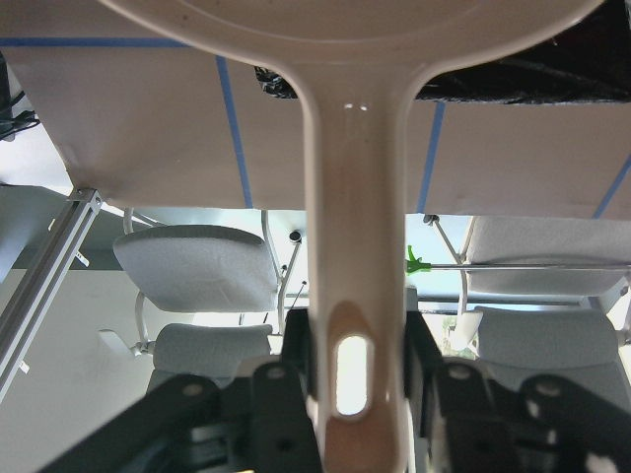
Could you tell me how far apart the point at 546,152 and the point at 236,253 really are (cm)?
Roughly 94.3 centimetres.
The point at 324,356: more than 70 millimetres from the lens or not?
Yep.
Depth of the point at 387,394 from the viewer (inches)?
Roughly 5.5 inches.
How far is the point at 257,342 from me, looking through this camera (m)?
Roughly 1.457 metres.
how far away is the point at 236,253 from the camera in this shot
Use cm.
Roughly 132.8 centimetres.
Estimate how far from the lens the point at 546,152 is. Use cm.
Roughly 55.7 centimetres.
